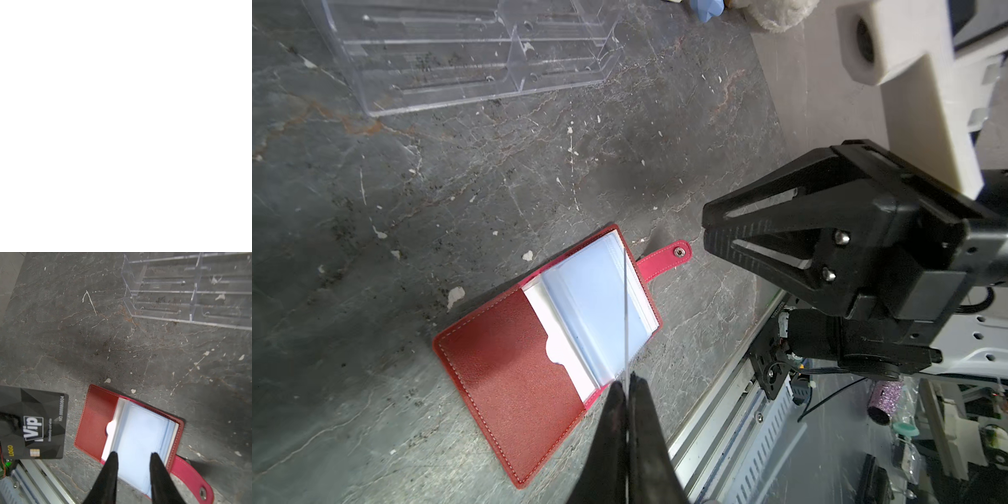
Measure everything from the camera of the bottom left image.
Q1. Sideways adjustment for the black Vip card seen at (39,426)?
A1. Left 86 mm.

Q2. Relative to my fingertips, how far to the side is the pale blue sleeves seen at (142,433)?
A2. Right 12 mm.

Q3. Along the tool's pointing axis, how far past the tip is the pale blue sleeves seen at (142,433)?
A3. Roughly 80 mm.

